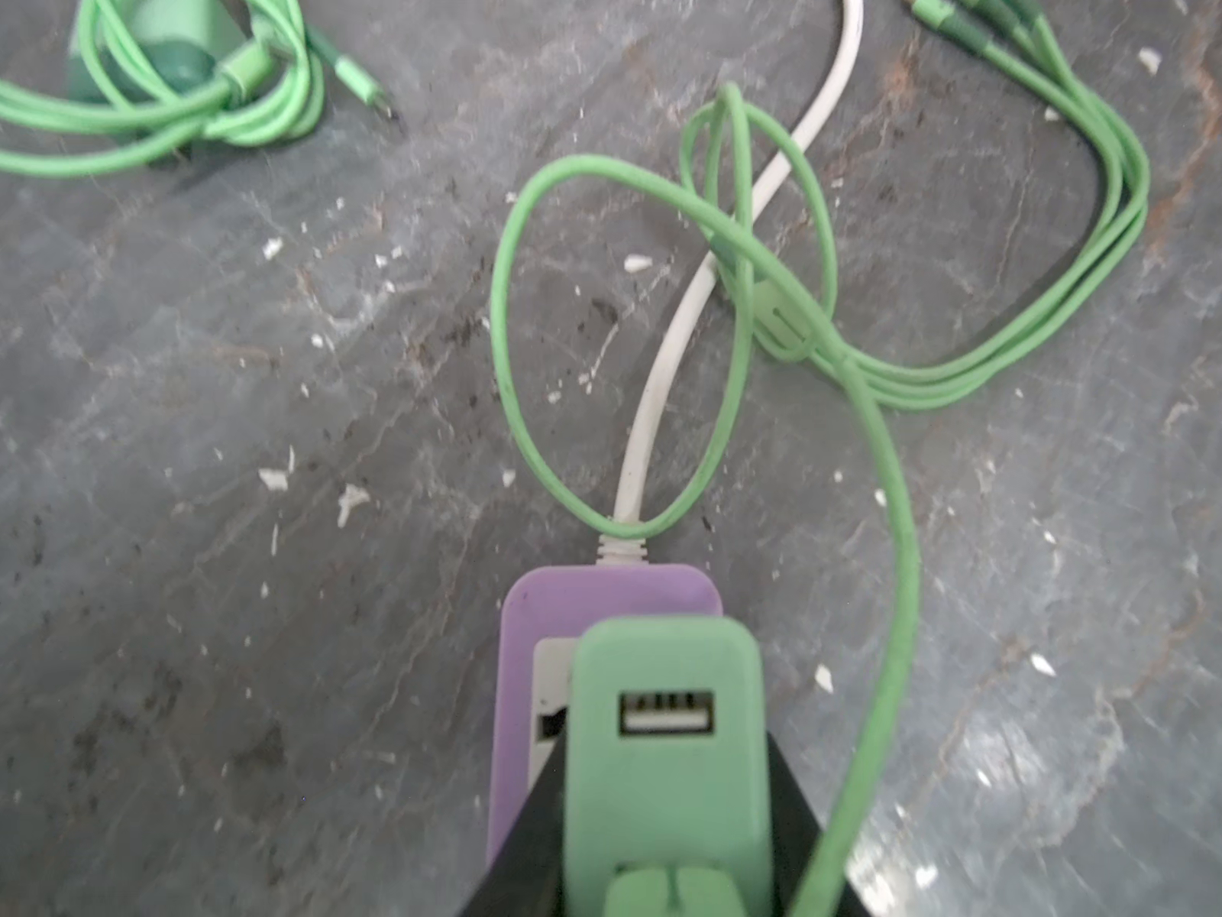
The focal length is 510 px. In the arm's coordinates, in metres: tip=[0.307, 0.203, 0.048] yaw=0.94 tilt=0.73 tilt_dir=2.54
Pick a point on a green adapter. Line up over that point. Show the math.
Green adapter: pixel (666, 826)
Going straight down, the gripper lands at: (669, 750)
Error right in the image ≈ 0.002 m
Error up in the image ≈ 0.001 m
Image right, in the arm's axes = (cos(yaw), sin(yaw)) = (cos(0.94), sin(0.94)) = (0.590, 0.808)
Image up, in the arm's axes = (-sin(yaw), cos(yaw)) = (-0.808, 0.590)
Move = error right × image right + error up × image up = 0.002 × (0.590, 0.808) + 0.001 × (-0.808, 0.590) = (0.000, 0.002) m
Target = tip + move = (0.307, 0.203) + (0.000, 0.002) = (0.307, 0.205) m
Distance to move = √(0.000² + 0.002²) = 0.002 m
Lined up already (within 0.02 m)? 0.002 < 0.02, so yes
